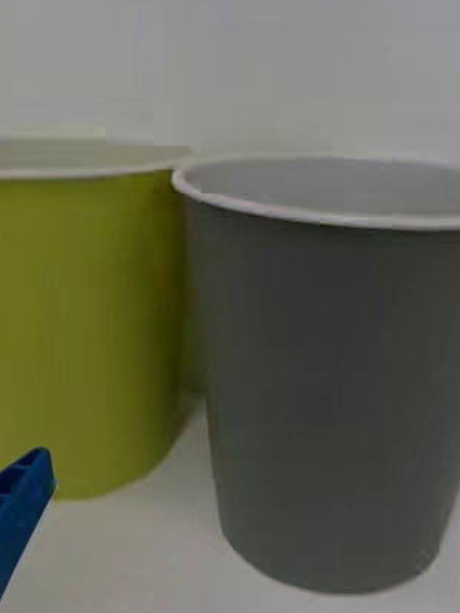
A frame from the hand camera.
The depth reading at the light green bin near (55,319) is 35 centimeters.
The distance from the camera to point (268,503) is 32 centimeters.
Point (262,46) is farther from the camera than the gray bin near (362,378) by 13 centimeters.
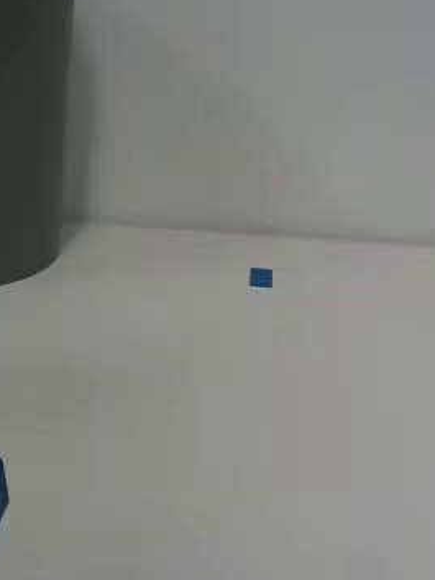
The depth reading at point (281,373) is 41 centimeters.
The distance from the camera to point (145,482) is 31 centimeters.
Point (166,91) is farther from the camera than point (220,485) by 27 centimeters.
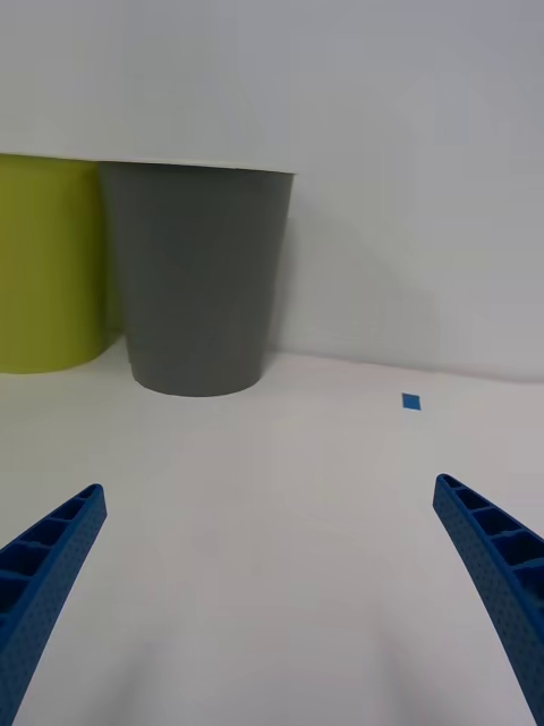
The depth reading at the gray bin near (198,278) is 41 centimeters.
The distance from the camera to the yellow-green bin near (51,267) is 46 centimeters.
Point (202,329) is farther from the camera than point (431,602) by 19 centimeters.
